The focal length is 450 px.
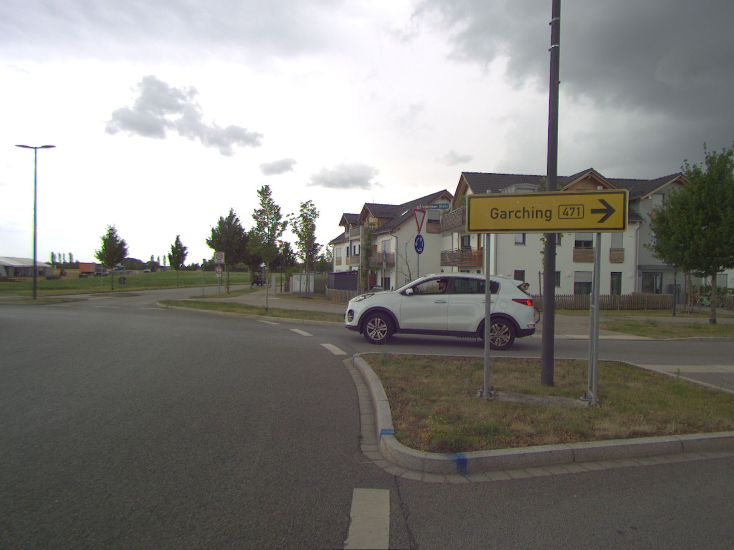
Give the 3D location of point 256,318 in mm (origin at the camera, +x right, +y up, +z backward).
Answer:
(-3537, -1338, -14469)

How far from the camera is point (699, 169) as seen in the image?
17841 millimetres

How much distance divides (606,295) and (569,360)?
78.7 ft

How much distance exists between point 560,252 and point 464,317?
2571 centimetres

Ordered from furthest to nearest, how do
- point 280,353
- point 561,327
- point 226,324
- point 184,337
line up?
point 561,327
point 226,324
point 184,337
point 280,353

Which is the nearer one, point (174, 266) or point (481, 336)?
point (481, 336)

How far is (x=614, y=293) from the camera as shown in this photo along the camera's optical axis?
28814mm

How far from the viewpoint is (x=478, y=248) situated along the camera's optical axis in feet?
111

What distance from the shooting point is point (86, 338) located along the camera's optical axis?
9384mm

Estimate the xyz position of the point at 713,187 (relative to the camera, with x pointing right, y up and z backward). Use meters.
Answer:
(13.42, 3.27, -17.33)

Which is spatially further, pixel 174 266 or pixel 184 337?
pixel 174 266

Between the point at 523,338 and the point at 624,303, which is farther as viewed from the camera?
the point at 624,303

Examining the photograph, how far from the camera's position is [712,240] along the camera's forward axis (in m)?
17.1

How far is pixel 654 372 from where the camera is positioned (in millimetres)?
6927

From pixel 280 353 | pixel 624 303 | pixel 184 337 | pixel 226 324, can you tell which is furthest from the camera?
pixel 624 303

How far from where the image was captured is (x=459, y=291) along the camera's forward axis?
33.0 feet

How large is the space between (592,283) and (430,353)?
29158 millimetres

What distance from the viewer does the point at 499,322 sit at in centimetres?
980

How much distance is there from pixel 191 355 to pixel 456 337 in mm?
6159

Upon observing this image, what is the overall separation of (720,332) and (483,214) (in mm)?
11978

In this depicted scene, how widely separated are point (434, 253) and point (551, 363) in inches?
1482

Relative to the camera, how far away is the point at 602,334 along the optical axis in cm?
1256

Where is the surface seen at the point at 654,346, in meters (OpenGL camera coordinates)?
(6.80, -1.62, -10.58)
